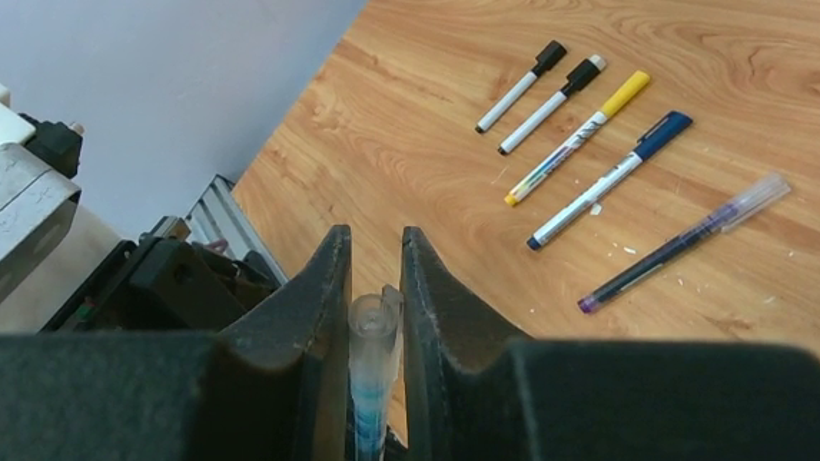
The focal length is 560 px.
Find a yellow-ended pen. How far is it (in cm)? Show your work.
Pixel: (633, 86)
Edge pixels: (508, 204), (646, 73)
Apparent size = √((646 − 508)² + (204 − 73)²) = 190 px
True size ≈ 14.2 cm
Depth = focal length × true size / apparent size = 560 × 14.2 / 190 = 41.9 cm
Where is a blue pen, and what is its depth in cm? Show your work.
Pixel: (674, 122)
Edge pixels: (528, 243), (684, 114)
Apparent size = √((684 − 528)² + (243 − 114)²) = 202 px
True size ≈ 13.8 cm
Depth = focal length × true size / apparent size = 560 × 13.8 / 202 = 38.3 cm
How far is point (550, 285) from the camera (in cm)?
39.4
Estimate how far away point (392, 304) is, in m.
0.13
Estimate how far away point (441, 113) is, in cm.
55.9
